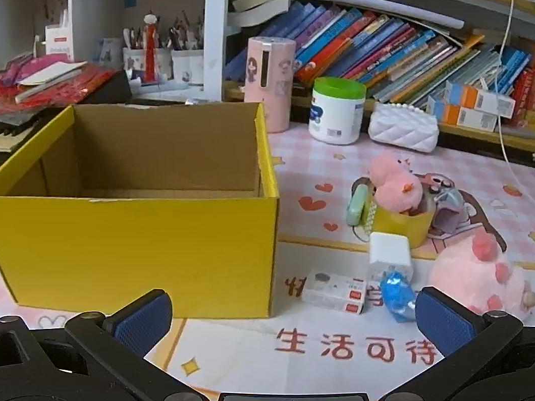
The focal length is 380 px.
### would the pink paw toy at 401,192 be more than 5 inches across
Yes or no?
no

### Find the real distance, not the image one, between the pink paw toy at 401,192 and the cardboard box at 115,204.
11.4 inches

### Of the two, the pink paw toy at 401,192 and the cardboard box at 115,204, which is closest to the camera?
the cardboard box

